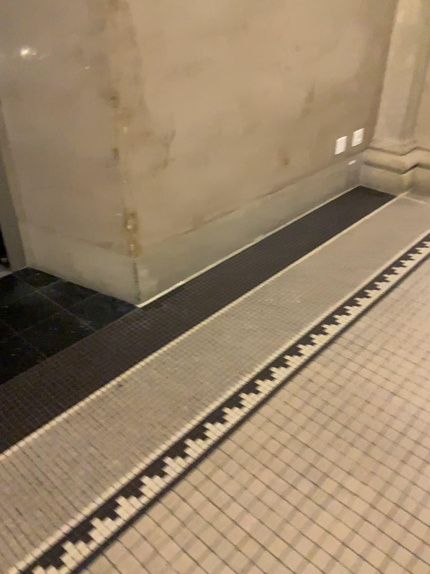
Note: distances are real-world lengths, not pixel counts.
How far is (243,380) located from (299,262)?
2.61 feet

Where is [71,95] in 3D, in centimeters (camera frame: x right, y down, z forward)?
(-47, -62, 159)

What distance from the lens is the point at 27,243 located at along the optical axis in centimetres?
209

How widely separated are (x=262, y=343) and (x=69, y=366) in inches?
26.0

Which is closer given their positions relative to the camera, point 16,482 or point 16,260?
point 16,482

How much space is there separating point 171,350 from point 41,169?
838 millimetres

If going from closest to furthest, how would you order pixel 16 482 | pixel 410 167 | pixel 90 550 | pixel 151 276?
pixel 90 550 < pixel 16 482 < pixel 151 276 < pixel 410 167

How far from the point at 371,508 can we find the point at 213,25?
1621 millimetres

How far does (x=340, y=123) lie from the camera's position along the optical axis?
2.63 meters

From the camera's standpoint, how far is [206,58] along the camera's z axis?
5.68ft

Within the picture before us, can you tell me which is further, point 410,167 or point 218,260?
point 410,167

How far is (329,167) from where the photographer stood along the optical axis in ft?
8.86

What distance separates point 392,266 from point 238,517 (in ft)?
4.50

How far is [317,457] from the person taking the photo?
135 cm

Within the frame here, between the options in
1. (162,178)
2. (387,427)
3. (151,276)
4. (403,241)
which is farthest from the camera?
(403,241)

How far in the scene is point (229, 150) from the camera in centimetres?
202

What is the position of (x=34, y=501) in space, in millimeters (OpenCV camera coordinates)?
(-450, 534, 1236)

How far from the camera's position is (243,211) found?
226 cm

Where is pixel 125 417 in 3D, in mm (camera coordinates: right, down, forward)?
(-266, 387, 1465)

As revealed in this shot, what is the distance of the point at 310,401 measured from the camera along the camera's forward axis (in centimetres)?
152

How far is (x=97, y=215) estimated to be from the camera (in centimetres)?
181

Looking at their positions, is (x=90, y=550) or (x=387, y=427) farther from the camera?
(x=387, y=427)

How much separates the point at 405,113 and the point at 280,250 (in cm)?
127
